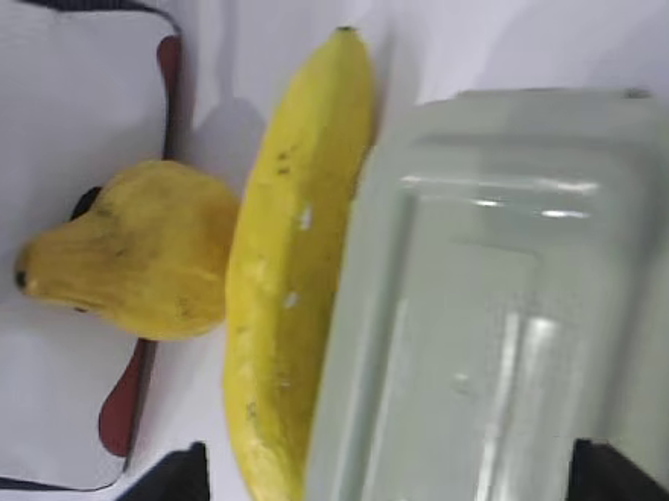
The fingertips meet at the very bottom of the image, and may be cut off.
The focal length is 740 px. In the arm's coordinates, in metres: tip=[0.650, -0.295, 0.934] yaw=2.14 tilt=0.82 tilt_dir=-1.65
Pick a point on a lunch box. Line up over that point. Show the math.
Lunch box: at (511, 378)
Where the gripper would land: (549, 456)
Error right in the image: about -0.009 m
Error up in the image: about 0.017 m
Image right, in the arm's axes = (cos(yaw), sin(yaw)) = (cos(2.14), sin(2.14)) = (-0.539, 0.842)
Image up, in the arm's axes = (-sin(yaw), cos(yaw)) = (-0.842, -0.539)
Move = error right * image right + error up * image up = -0.009 * (-0.539, 0.842) + 0.017 * (-0.842, -0.539) = (-0.009, -0.017) m
Goal = tip + move = (0.650, -0.295) + (-0.009, -0.017) = (0.641, -0.312) m
Length of the move = sqrt((-0.009)^2 + (-0.017)^2) = 0.019 m
Lined up to begin with (within 0.02 m)? 0.019 < 0.02, so yes
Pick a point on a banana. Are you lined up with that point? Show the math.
Banana: at (289, 274)
Where the gripper would land: (549, 456)
Error right in the image: about -0.117 m
Error up in the image: about 0.052 m
Image right, in the arm's axes = (cos(yaw), sin(yaw)) = (cos(2.14), sin(2.14)) = (-0.539, 0.842)
Image up, in the arm's axes = (-sin(yaw), cos(yaw)) = (-0.842, -0.539)
Move = error right * image right + error up * image up = -0.117 * (-0.539, 0.842) + 0.052 * (-0.842, -0.539) = (0.019, -0.127) m
Goal = tip + move = (0.650, -0.295) + (0.019, -0.127) = (0.669, -0.422) m
Length of the move = sqrt(0.019^2 + (-0.127)^2) = 0.128 m
Lined up (within 0.02 m)? 0.128 >= 0.02, so no
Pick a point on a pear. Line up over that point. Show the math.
Pear: at (136, 251)
Where the gripper would land: (549, 456)
Error right in the image: about -0.172 m
Error up in the image: about 0.063 m
Image right, in the arm's axes = (cos(yaw), sin(yaw)) = (cos(2.14), sin(2.14)) = (-0.539, 0.842)
Image up, in the arm's axes = (-sin(yaw), cos(yaw)) = (-0.842, -0.539)
Move = error right * image right + error up * image up = -0.172 * (-0.539, 0.842) + 0.063 * (-0.842, -0.539) = (0.040, -0.179) m
Goal = tip + move = (0.650, -0.295) + (0.040, -0.179) = (0.690, -0.474) m
Length of the move = sqrt(0.040^2 + (-0.179)^2) = 0.183 m
Lined up to begin with (within 0.02 m)? 0.183 >= 0.02, so no
